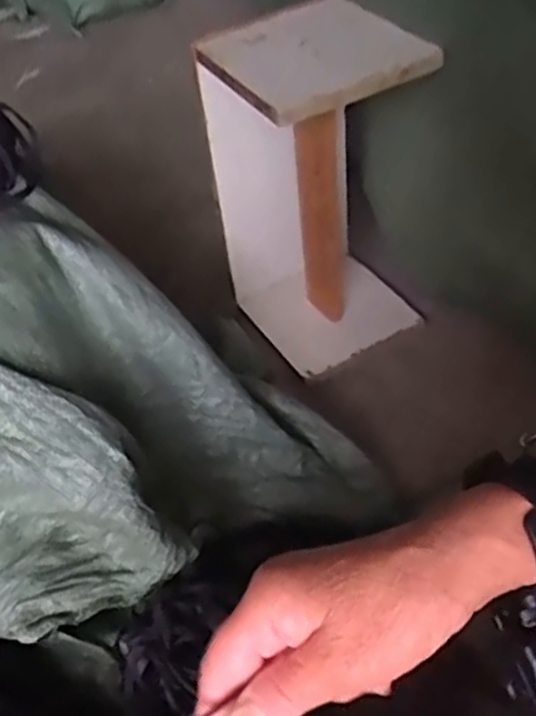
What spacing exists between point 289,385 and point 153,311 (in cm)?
29.6

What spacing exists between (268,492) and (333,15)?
0.56 metres

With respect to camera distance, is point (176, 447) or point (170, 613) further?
point (176, 447)

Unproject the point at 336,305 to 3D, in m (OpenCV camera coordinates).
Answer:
(0.102, -0.078, 1.094)

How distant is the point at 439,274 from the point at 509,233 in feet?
0.54

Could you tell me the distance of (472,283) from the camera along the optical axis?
1.06 metres

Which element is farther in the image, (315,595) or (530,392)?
(530,392)

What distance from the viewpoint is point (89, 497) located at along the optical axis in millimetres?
641

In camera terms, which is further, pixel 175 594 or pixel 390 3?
pixel 390 3

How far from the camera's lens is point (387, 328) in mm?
1121

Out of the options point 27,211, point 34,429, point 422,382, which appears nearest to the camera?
point 34,429

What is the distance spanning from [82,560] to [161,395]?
223 mm

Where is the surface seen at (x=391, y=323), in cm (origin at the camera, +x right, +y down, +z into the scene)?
(19.0, -5.3, 112.2)

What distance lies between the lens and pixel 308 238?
40.51 inches

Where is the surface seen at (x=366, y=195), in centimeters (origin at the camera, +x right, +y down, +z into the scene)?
(14.6, -23.8, 108.3)

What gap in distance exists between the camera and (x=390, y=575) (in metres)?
0.27

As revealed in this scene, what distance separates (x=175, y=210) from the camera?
1.62 m

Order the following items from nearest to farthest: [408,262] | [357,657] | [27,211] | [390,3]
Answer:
1. [357,657]
2. [27,211]
3. [390,3]
4. [408,262]

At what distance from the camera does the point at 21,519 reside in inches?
28.01

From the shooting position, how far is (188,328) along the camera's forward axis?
821 mm

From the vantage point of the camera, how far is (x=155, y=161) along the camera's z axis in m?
1.56

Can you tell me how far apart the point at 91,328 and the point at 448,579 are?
59.6 centimetres

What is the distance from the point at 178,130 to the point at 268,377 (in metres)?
0.66
